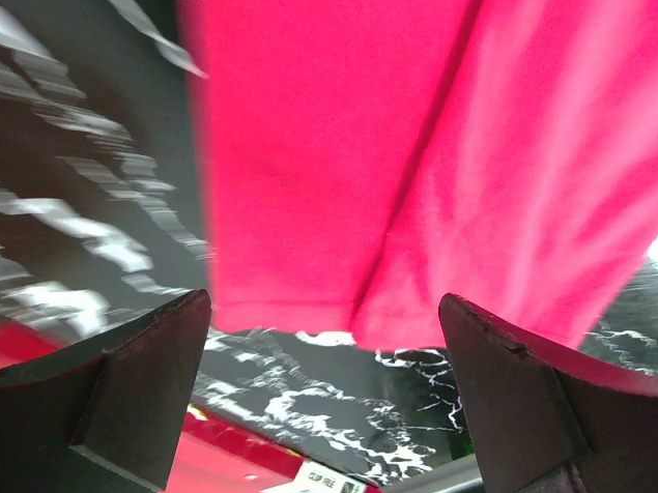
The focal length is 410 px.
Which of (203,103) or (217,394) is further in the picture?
(217,394)

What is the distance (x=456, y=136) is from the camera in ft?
0.47

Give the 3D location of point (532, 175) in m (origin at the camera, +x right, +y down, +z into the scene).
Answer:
(0.078, -0.027, 0.155)

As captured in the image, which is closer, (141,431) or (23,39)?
(141,431)

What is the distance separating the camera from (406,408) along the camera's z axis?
0.27m

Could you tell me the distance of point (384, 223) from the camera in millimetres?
172

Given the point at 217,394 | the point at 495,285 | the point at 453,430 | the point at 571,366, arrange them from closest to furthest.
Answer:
the point at 571,366, the point at 495,285, the point at 217,394, the point at 453,430

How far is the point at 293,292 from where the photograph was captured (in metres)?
0.20

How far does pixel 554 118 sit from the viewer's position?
5.54 inches

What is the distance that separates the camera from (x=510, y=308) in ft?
0.64

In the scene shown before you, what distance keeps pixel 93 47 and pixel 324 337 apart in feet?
0.54

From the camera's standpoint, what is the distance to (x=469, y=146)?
0.15 meters

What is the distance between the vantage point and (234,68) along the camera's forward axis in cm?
13.5

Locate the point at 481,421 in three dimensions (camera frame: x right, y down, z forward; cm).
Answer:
(4.3, 4.9, 11.2)

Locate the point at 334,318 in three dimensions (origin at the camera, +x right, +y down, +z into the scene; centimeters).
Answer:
(0.3, 3.7, 20.5)

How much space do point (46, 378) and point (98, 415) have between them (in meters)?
0.01

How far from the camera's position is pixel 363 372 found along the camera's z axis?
9.48 inches

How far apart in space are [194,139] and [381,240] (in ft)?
0.28

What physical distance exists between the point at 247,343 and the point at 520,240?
15.0 cm

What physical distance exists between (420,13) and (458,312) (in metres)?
0.09

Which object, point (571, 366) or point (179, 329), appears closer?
point (571, 366)

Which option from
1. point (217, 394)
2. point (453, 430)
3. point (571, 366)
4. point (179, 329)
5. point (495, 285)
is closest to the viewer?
point (571, 366)

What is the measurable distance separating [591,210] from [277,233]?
13.3cm
